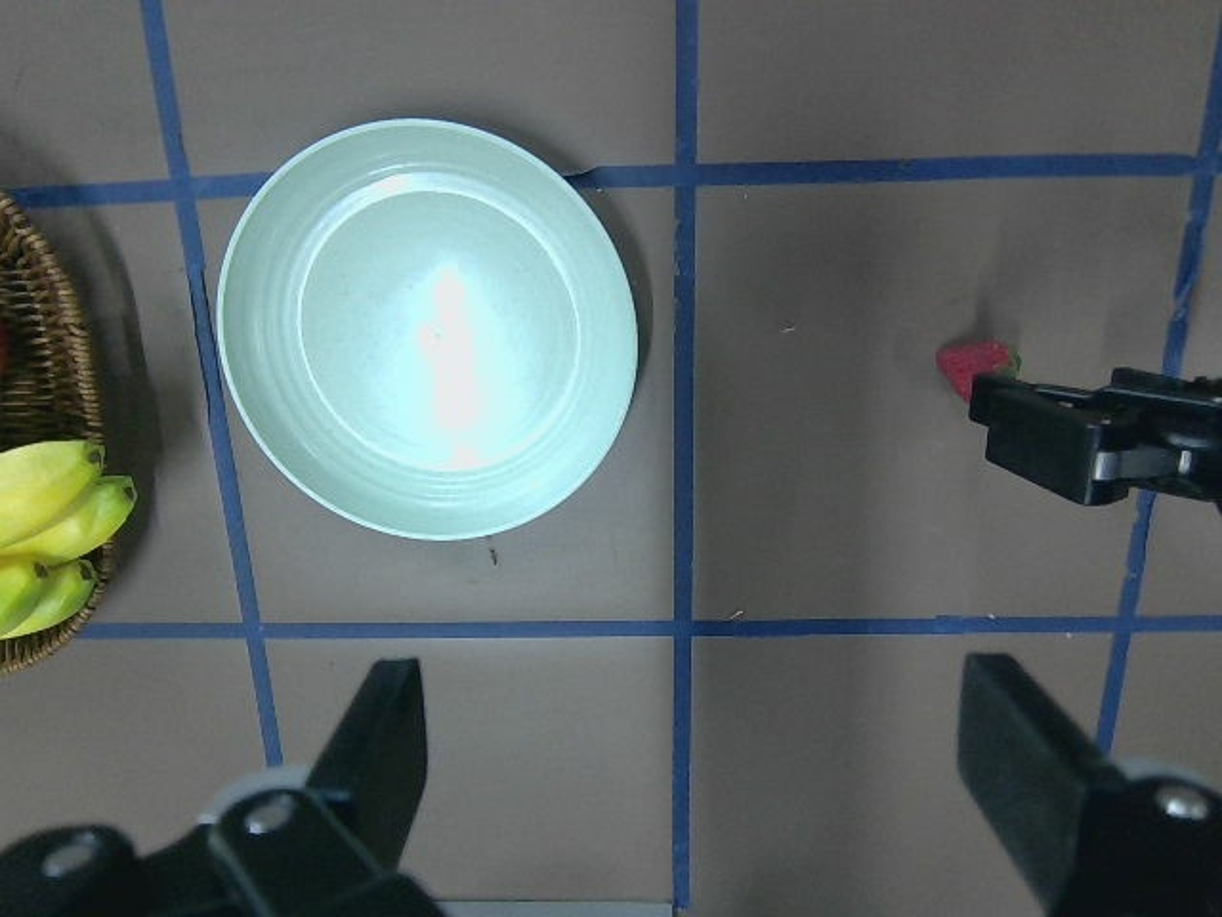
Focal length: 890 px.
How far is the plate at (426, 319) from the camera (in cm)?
41.7
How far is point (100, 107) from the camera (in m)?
0.410
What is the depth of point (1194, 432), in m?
0.267
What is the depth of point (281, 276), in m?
0.419
